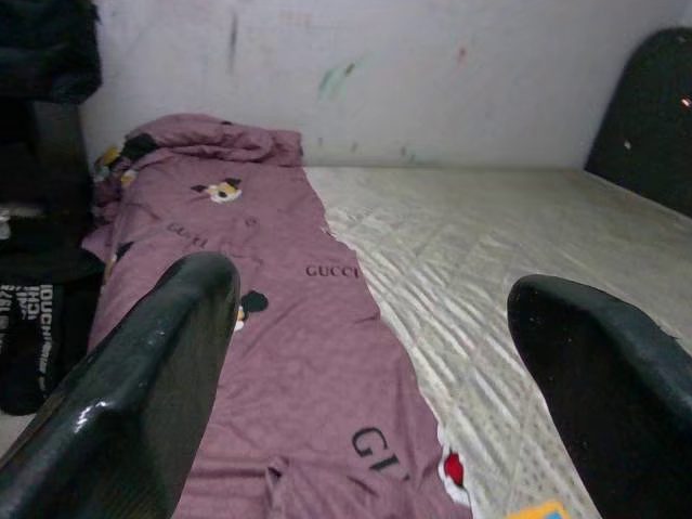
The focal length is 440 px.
Prompt: Of the spot at [205, 168] and the spot at [438, 432], which has the smaller depth?
Response: the spot at [438, 432]

Prompt: Taking 27 centimetres as the threshold, is the spot at [303, 404] beyond it from the camera?
Response: yes

Prompt: How far back from the lens is the spot at [484, 297] in cm?
Response: around 86.1 centimetres

